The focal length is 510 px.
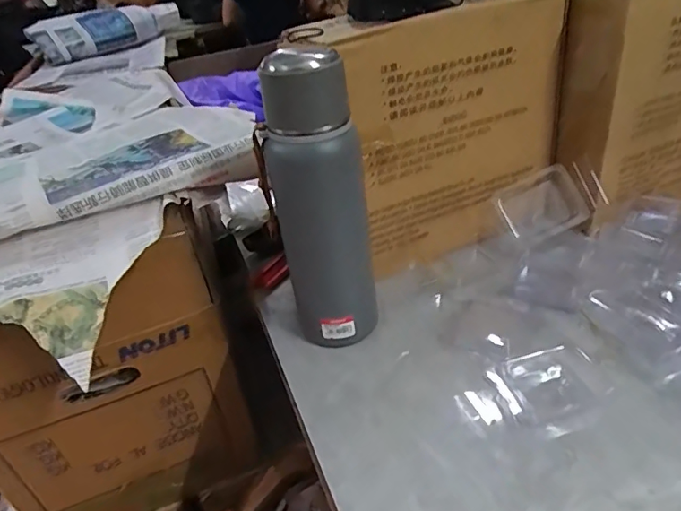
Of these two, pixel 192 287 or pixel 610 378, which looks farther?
pixel 192 287

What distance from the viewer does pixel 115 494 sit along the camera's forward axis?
0.708m

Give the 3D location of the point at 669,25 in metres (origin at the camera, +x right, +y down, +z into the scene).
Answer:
(0.335, -0.234, 0.516)

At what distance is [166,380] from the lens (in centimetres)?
64.1

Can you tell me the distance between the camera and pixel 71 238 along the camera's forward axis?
479mm

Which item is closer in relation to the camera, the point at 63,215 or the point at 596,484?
the point at 596,484

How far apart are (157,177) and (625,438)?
47.0cm

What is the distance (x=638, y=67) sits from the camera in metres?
0.523

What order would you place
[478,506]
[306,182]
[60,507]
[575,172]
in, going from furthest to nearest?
[60,507] > [575,172] > [306,182] > [478,506]

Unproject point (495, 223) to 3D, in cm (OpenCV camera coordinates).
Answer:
(19.0, -3.9, 62.6)

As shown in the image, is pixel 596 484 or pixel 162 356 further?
pixel 162 356

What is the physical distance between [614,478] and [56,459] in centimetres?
62.7

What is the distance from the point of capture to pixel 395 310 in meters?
0.551

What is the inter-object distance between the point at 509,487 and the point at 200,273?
393 millimetres

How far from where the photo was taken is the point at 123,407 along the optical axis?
0.640 meters

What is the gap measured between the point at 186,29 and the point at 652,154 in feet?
8.183

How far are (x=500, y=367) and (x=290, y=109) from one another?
0.949 ft

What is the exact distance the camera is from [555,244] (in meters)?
0.605

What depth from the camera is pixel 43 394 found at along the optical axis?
23.53 inches

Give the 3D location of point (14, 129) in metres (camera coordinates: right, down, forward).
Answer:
(-0.500, -0.194, 0.789)

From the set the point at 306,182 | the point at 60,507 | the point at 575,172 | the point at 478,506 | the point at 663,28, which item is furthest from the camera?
the point at 60,507

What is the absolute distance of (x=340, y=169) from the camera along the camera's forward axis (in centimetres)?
42.9

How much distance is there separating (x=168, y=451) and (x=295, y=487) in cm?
18.3
